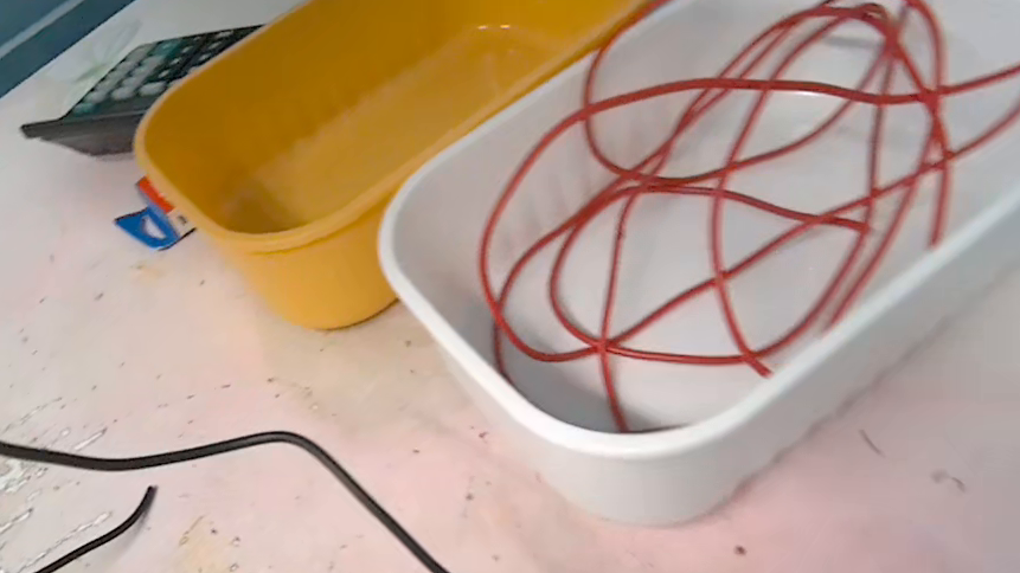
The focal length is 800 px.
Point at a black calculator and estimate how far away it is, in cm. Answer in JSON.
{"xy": [95, 129], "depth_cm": 48.0}
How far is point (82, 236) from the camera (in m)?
0.47
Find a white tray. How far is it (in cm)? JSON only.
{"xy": [726, 420], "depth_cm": 21.5}
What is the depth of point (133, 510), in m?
0.34
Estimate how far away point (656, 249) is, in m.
0.35
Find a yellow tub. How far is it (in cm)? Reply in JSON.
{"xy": [284, 143], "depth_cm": 45.2}
